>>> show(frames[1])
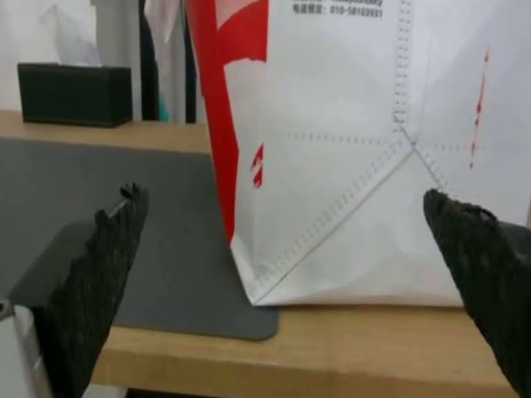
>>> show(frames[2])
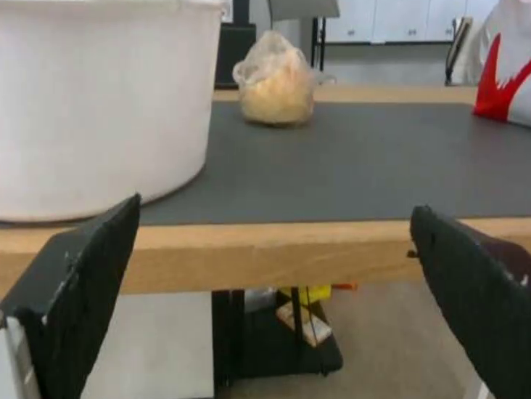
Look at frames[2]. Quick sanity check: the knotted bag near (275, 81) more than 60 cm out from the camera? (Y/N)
N
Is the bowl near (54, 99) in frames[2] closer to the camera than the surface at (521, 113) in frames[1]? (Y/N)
Y
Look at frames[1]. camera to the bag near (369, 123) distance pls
22.0 cm
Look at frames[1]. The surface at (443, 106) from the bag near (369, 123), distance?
4.8 cm
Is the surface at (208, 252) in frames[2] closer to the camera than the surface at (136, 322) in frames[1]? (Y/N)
Y
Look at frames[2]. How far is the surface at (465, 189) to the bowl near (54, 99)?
27.9 cm
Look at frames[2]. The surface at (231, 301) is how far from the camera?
113.2 cm
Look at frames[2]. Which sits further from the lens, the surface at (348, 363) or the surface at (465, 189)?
the surface at (348, 363)
